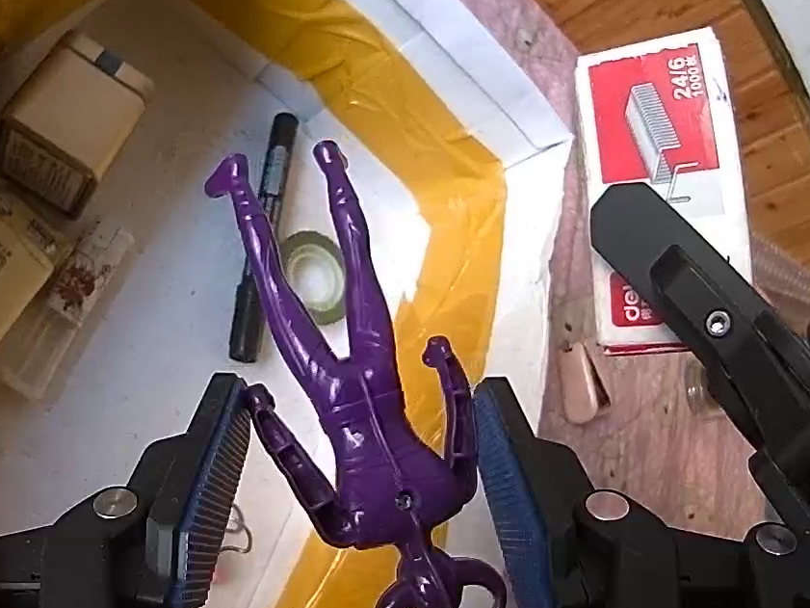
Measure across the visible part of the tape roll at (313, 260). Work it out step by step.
Real span ≈ 4.7 cm
Edge pixels: (305, 230), (324, 325)
Span in pixels = √((324 − 305)² + (325 − 230)²) = 97 px
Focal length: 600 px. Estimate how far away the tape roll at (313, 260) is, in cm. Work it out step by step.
Distance = focal length × real span / span in pixels = 600 × 4.7 / 97 = 29.1 cm
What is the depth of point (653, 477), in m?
0.453
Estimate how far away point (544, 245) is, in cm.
23.8
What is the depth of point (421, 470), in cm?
11.7
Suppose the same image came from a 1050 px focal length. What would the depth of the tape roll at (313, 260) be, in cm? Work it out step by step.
Distance = focal length × real span / span in pixels = 1050 × 4.7 / 97 = 50.9 cm
